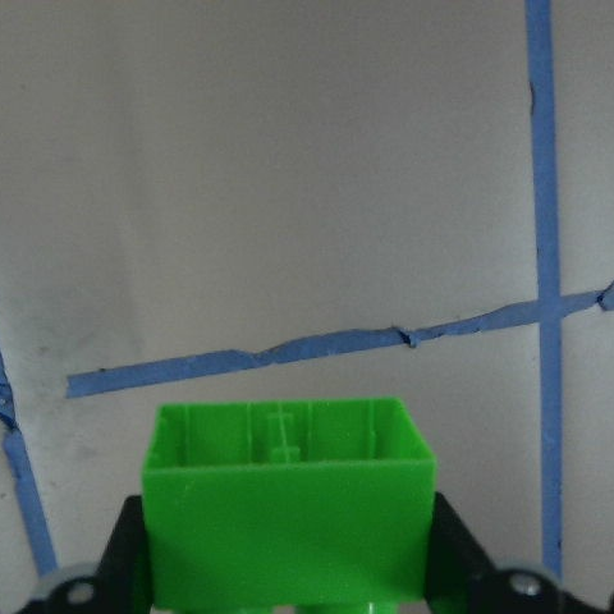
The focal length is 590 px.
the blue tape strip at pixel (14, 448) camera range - 259 millimeters.
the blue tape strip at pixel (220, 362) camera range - 255 millimeters.
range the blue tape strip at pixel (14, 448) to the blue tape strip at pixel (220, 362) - 97 millimeters.
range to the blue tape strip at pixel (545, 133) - 239 millimeters.
